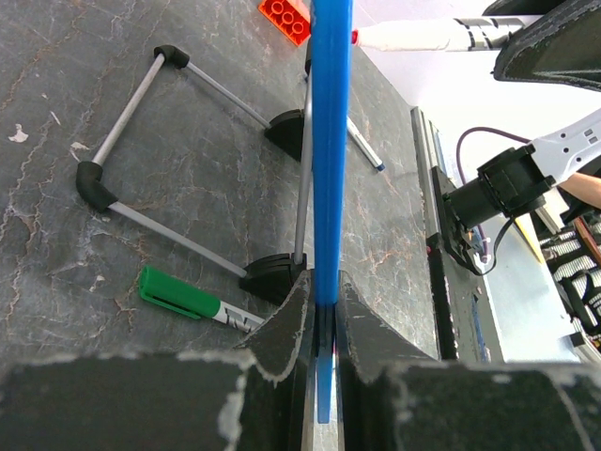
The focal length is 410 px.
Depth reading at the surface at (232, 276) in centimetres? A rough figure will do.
24 cm
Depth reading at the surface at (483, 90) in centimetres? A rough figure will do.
78 cm
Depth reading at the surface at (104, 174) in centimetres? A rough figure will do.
22 cm
